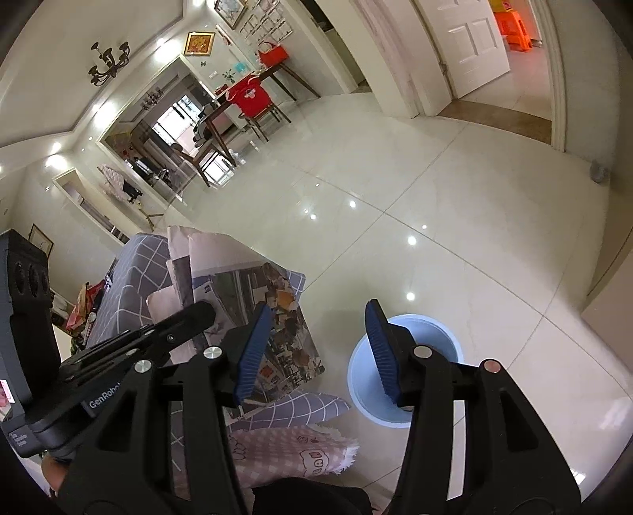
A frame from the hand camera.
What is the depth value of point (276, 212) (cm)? 158.4
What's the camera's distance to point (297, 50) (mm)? 2186
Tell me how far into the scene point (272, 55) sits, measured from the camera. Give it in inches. 92.7
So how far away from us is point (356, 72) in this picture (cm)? 223.5
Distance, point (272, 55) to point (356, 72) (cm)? 110.2
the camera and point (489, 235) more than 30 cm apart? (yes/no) yes
